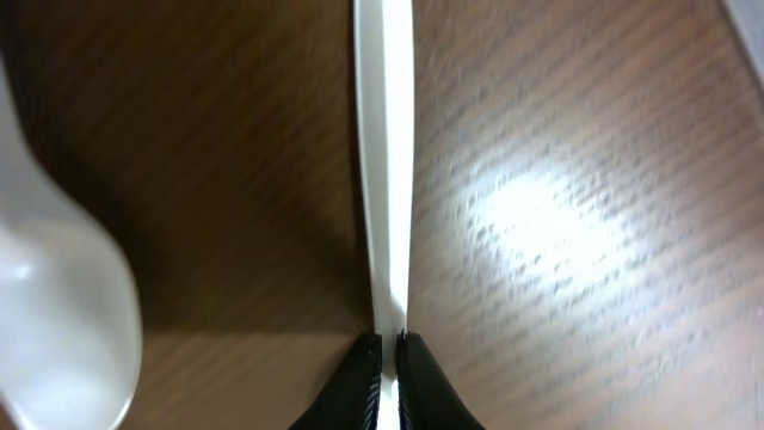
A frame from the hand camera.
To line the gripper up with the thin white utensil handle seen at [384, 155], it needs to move 0.1 centimetres to the right.
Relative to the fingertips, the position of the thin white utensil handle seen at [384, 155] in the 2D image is higher.
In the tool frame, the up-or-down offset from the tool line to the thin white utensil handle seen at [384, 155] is 4.7 centimetres up.
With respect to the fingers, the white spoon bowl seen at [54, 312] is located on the left.
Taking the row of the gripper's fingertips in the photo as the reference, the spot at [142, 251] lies above it.
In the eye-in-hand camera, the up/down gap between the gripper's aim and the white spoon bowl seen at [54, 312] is 1.7 centimetres up.
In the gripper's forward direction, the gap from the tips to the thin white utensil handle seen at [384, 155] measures 1.0 centimetres.
